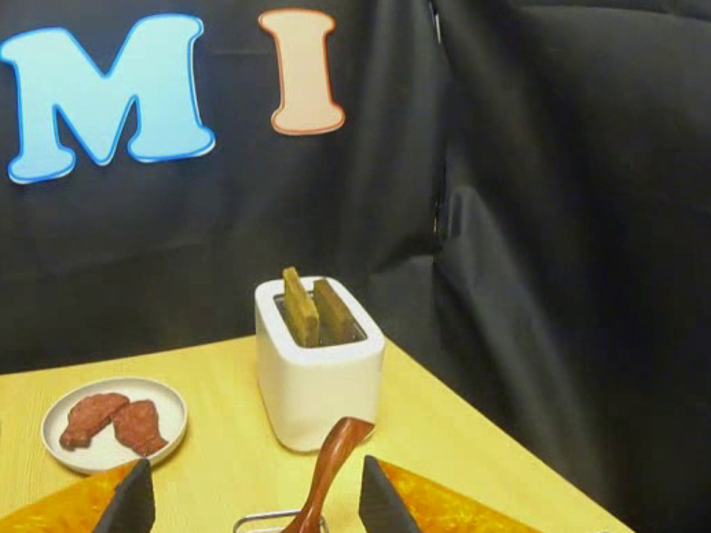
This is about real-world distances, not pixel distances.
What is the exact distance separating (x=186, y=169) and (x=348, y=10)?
1.781ft

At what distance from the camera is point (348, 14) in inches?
32.06

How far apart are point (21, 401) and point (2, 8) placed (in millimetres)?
738

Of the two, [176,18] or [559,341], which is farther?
[559,341]

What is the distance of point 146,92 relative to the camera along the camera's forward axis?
62.1cm

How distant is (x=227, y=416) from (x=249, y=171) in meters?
0.488

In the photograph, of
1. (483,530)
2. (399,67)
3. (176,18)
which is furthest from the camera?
(399,67)

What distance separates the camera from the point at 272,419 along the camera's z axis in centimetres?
50.2

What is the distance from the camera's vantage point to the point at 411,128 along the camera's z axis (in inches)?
36.64

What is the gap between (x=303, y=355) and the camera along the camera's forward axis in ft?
1.441

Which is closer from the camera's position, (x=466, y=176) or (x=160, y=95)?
(x=160, y=95)

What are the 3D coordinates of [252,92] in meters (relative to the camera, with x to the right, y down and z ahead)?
(-0.173, -0.364, 0.736)

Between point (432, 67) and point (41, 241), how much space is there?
0.905m

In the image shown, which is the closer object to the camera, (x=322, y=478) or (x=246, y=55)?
(x=322, y=478)

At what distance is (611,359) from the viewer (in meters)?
0.752

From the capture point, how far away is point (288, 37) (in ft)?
2.457

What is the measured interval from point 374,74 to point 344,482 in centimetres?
85.4

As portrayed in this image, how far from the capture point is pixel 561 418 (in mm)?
821

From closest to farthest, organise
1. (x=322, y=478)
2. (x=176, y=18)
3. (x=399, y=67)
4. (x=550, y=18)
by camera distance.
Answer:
(x=322, y=478), (x=176, y=18), (x=550, y=18), (x=399, y=67)

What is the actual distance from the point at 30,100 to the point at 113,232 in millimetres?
297

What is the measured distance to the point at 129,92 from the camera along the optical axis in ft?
1.982

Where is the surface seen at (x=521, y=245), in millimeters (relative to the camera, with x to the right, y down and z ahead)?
(357, -53, 893)

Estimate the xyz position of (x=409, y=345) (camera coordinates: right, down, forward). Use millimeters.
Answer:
(126, 200, 985)
